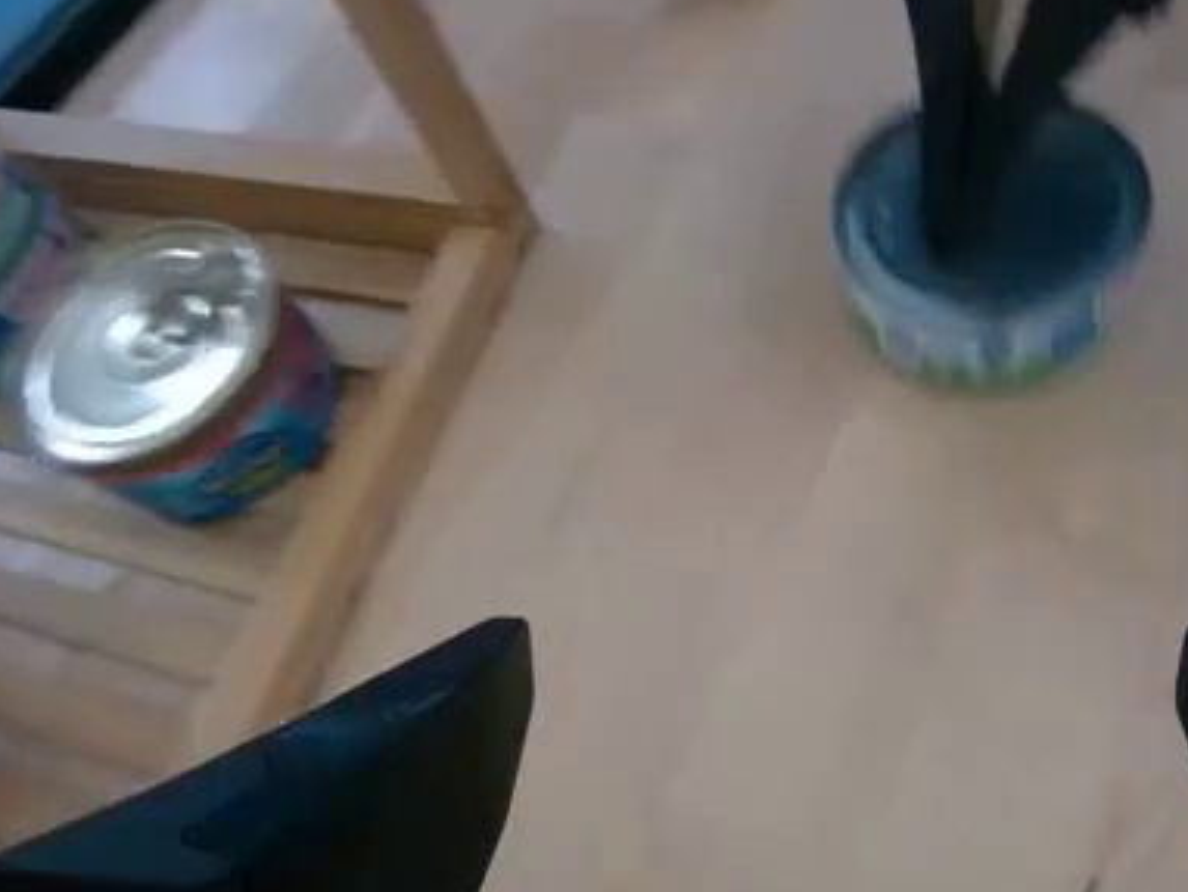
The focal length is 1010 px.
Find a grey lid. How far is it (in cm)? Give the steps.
Position in the image: (150, 343)
Endpoints: (59, 461), (237, 230)
Apparent span = √((237 − 59)² + (461 − 230)²) = 292 px
True span ≈ 8.1 cm
Distance = focal length × true span ÷ apparent span = 1010 × 8.1 ÷ 292 = 28.0 cm
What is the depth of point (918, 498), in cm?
27.0
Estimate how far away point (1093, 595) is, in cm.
25.0
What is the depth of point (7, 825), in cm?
26.4
